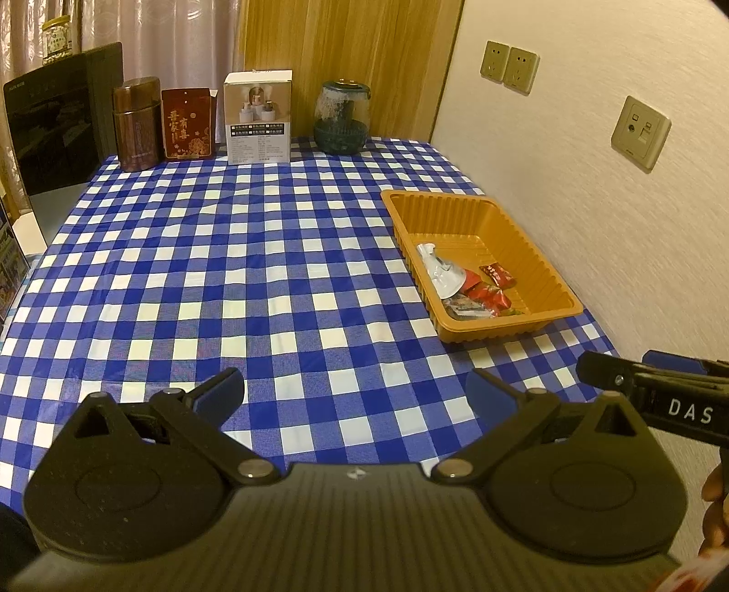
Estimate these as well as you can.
### depth of point <242, 24>
(in millimetres) Number only.
576

### depth of point <641, 230>
(in millimetres) Number only.
350

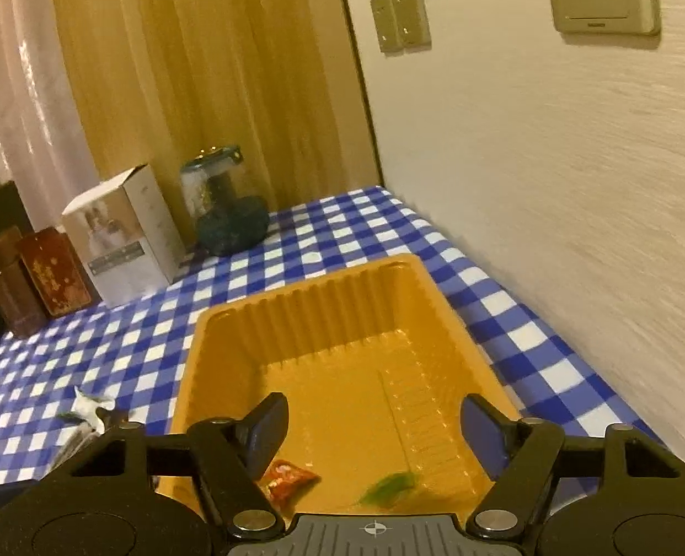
### depth of point <299, 244>
(in millimetres) Number only.
628

### depth of point <640, 344>
(in millimetres) Number only.
222

